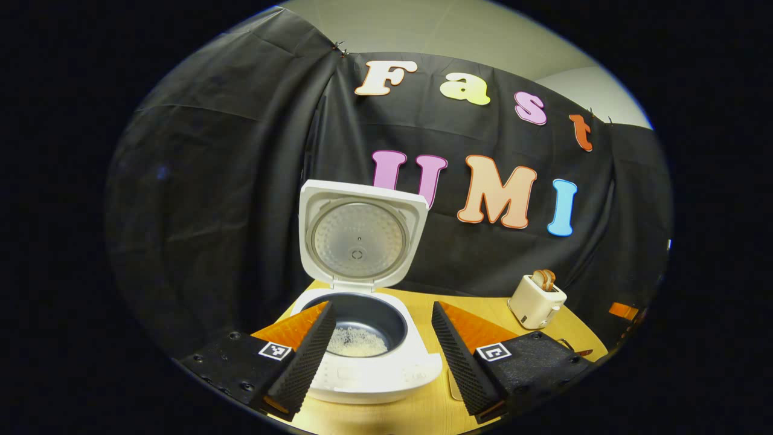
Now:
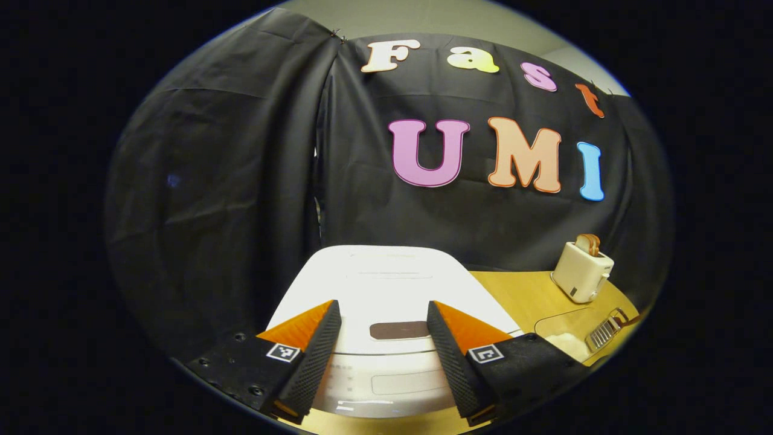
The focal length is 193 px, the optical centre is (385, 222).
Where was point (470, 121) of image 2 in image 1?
[449, 157]
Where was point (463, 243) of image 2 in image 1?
[429, 268]
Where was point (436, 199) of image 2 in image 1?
hidden
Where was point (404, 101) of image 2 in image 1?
[390, 131]
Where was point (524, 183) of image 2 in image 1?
[491, 220]
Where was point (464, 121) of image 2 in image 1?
[442, 157]
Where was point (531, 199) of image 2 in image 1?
[497, 233]
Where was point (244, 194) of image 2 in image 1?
[237, 216]
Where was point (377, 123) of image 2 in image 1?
[362, 150]
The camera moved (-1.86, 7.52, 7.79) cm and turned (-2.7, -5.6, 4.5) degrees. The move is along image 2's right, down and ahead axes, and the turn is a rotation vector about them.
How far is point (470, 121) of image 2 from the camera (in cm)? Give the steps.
In image 1: (449, 157)
Lens distortion: too large to triangulate
Estimated depth ≈ 53.8 cm
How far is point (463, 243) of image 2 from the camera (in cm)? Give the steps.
In image 1: (429, 268)
Lens distortion: too large to triangulate
Estimated depth ≈ 66.6 cm
